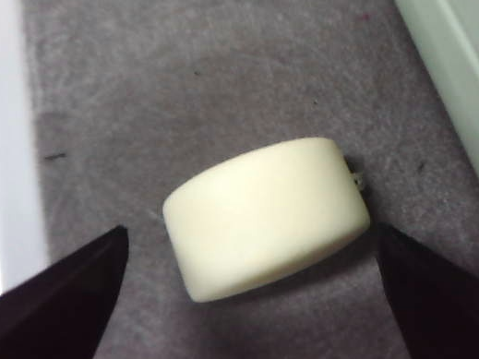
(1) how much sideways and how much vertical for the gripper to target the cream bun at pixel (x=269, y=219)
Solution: right by 4 millimetres; up by 9 millimetres
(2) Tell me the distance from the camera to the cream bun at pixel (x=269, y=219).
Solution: about 116 millimetres
